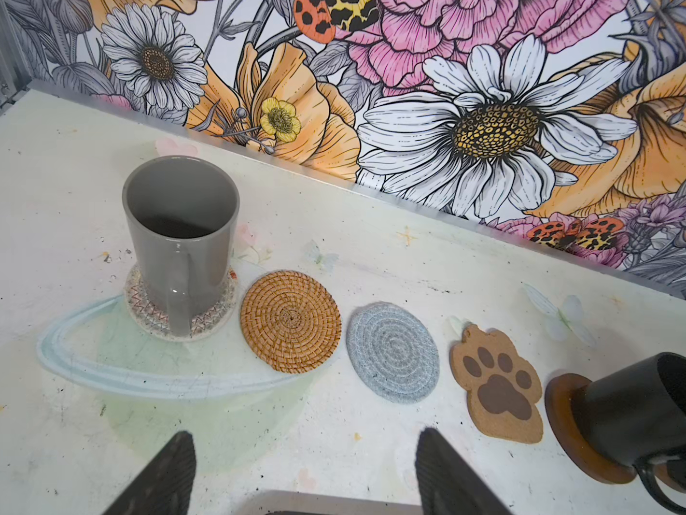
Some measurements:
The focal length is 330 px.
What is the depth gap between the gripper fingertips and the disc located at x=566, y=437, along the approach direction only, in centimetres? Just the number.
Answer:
17.6
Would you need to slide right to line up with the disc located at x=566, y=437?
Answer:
yes
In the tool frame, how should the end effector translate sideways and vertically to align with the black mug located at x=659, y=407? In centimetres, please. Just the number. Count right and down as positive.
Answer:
(+31.8, +15.0)
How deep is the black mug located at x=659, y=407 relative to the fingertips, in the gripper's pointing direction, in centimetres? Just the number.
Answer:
14.3
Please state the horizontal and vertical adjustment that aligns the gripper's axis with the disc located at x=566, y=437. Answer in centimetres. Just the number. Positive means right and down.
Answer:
(+28.9, +23.3)
